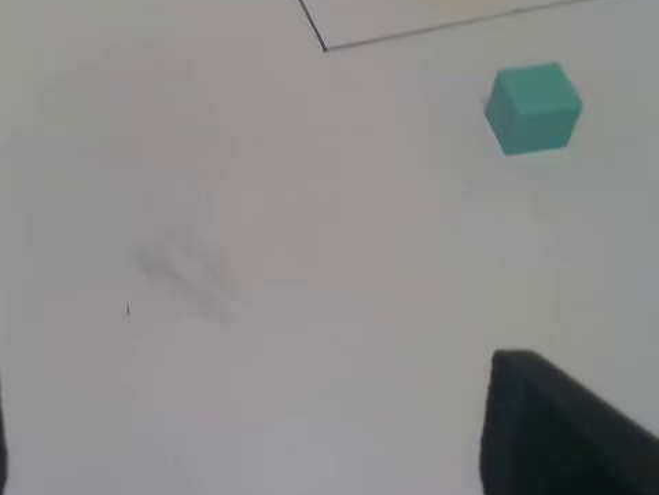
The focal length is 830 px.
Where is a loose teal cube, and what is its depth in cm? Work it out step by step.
Pixel: (534, 107)
Edges: (486, 115), (581, 101)
Span in pixels = √((581 − 486)² + (115 − 101)²) = 96 px
Actual span ≈ 6.0 cm
Depth = focal length × actual span / span in pixels = 830 × 6.0 / 96 = 51.9 cm
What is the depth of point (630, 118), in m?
0.56
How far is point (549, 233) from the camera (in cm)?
50.3
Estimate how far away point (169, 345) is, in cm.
45.8
